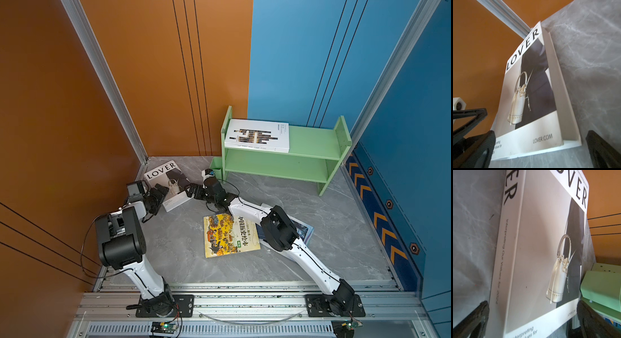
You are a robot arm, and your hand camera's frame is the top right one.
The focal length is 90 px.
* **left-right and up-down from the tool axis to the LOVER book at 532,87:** left: 1.1 centimetres, then up: 0.8 centimetres
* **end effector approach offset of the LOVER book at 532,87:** 7.5 centimetres
